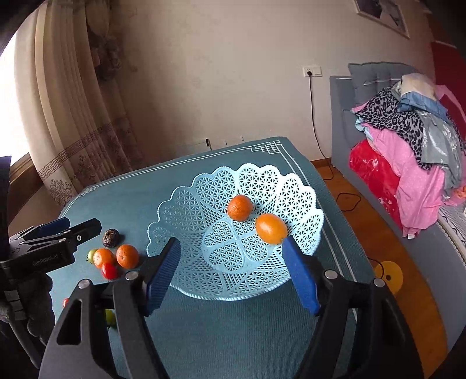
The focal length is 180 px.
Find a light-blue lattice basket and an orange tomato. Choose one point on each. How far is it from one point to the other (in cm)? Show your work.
Light-blue lattice basket: pixel (225, 262), depth ≈ 21.6 cm
Orange tomato: pixel (271, 228), depth ≈ 20.9 cm
Offset across the image ≈ 7.1 cm
Depth offset = 21.6 - 20.9 = 0.7 cm
Total distance = sqrt(offset across the image^2 + depth offset^2) = sqrt(7.1^2 + 0.7^2) = 7.1 cm
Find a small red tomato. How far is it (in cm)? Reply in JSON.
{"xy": [109, 270], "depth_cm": 21.1}
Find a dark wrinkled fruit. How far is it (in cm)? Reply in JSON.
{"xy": [110, 240], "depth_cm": 26.8}
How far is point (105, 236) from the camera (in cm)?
26.9
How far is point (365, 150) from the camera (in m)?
1.029
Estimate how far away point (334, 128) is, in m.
1.330
